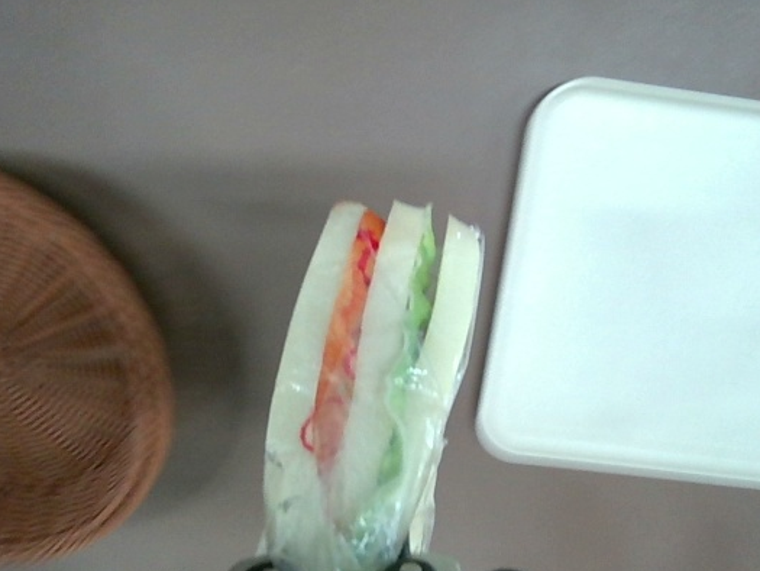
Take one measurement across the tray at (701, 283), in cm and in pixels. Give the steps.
Physical size ≈ 28.0 cm
Opposite edges: (679, 480), (721, 96)
Size in the image = sqrt((721 - 679)^2 + (480 - 96)^2) = 386 px
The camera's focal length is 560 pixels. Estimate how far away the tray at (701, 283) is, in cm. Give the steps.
Distance = focal length * physical size / size in the image = 560 * 28.0 / 386 = 40.6 cm
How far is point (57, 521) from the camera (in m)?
0.411
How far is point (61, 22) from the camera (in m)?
0.336
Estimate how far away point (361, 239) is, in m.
0.155
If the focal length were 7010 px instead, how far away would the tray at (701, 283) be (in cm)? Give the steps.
Distance = focal length * physical size / size in the image = 7010 * 28.0 / 386 = 508.5 cm
